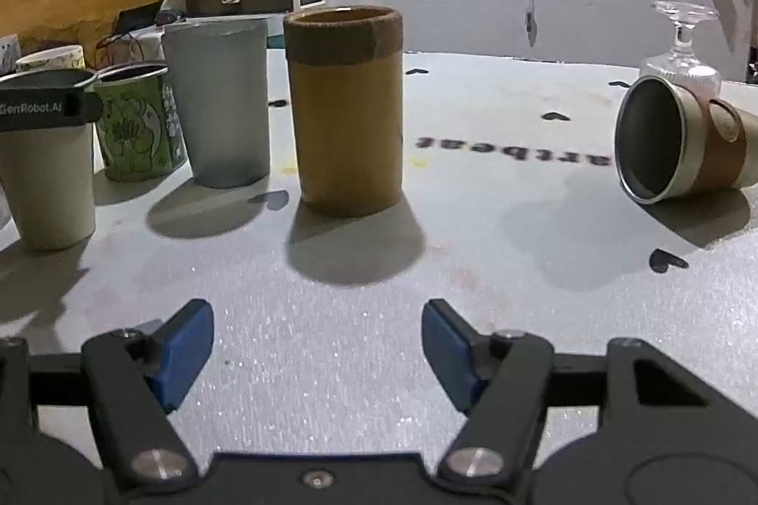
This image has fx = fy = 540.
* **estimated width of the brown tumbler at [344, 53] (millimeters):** 65
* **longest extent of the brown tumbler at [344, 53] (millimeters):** 134
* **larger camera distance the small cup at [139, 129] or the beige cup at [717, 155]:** small cup
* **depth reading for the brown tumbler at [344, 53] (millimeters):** 287
